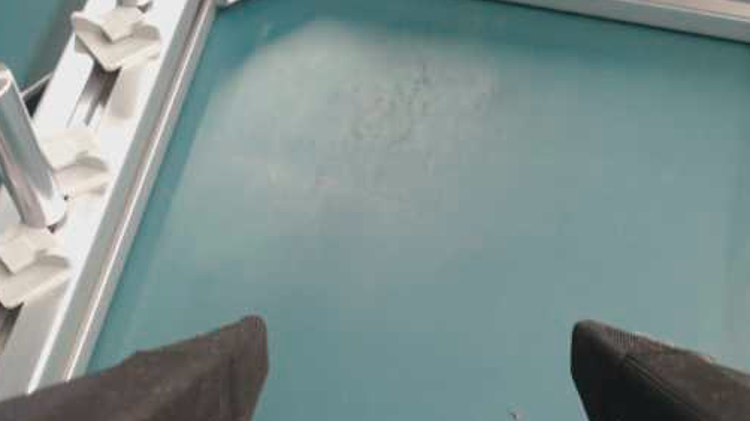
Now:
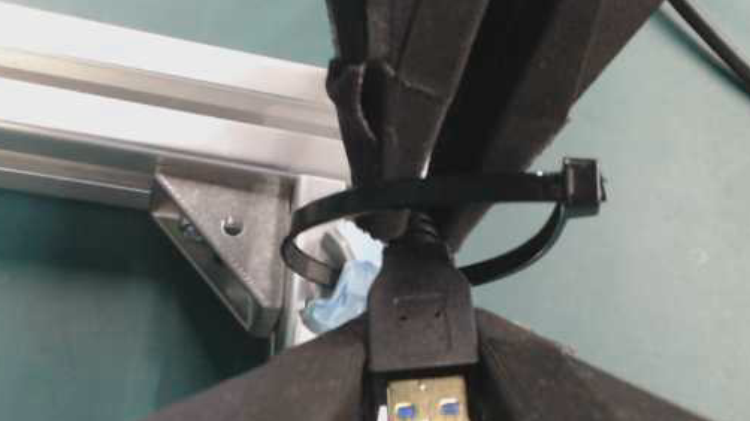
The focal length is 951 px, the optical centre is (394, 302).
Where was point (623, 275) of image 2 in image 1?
out of view
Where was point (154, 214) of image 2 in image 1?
out of view
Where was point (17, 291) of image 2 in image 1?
[736, 92]
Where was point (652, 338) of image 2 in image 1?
out of view
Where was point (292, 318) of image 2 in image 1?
out of view
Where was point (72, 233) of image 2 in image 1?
out of view
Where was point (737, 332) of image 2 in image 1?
out of view
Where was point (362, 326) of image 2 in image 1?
out of view
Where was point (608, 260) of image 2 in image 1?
out of view
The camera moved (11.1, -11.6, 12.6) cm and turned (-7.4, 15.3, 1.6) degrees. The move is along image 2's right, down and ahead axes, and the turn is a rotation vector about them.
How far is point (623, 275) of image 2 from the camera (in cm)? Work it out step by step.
Same point in image 1: out of view, so can't triangulate
Depth ≈ 26.0 cm
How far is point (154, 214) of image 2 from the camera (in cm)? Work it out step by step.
Same point in image 1: out of view, so can't triangulate
Depth ≈ 22.0 cm
